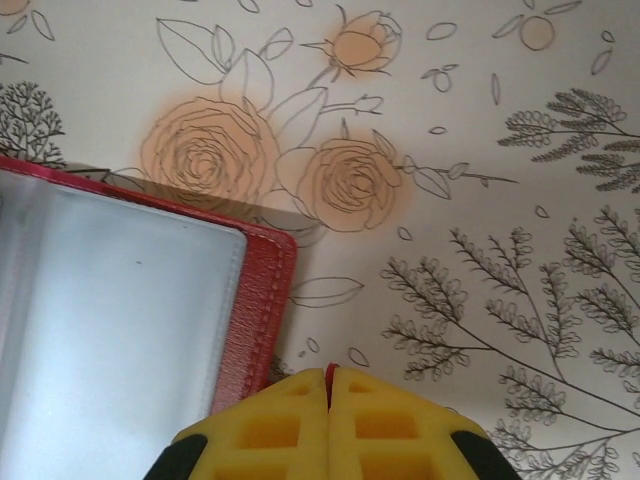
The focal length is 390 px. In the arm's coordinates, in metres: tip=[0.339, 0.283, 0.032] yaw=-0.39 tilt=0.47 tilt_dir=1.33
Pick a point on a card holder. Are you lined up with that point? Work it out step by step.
Card holder: pixel (262, 300)
Going straight down, the gripper lands at: (331, 367)
Gap right in the picture ≈ -0.019 m
Gap up in the picture ≈ 0.019 m
Picture right, in the arm's axes = (cos(yaw), sin(yaw)) = (cos(-0.39), sin(-0.39)) = (0.925, -0.380)
Picture up, in the arm's axes = (-sin(yaw), cos(yaw)) = (0.380, 0.925)
Move = gap right × picture right + gap up × picture up = -0.019 × (0.925, -0.380) + 0.019 × (0.380, 0.925) = (-0.010, 0.025) m
Goal = tip + move = (0.339, 0.283) + (-0.010, 0.025) = (0.329, 0.308) m
Length of the move = √((-0.010)² + 0.025²) = 0.027 m
Lined up (within 0.02 m)? 0.027 ≥ 0.02, so no
